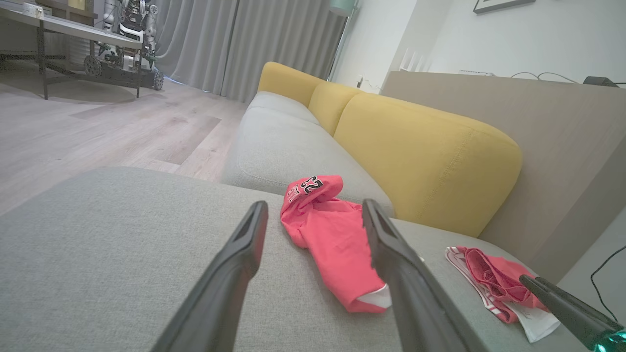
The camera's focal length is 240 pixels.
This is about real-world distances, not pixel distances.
What is the Euclidean distance between pixel (266, 112) and pixel (427, 100)? 0.93 m
Out of pixel (198, 238) and pixel (427, 100), which one is the farther away? pixel (427, 100)
Depth to pixel (330, 123), please. 1.84 m
Between pixel (343, 217) and pixel (330, 123), how far is it? 1.58 m
Is it the case that pixel (266, 112) is closer to the camera than pixel (343, 217)? no
What is the depth value of pixel (402, 46)? 1.77 m
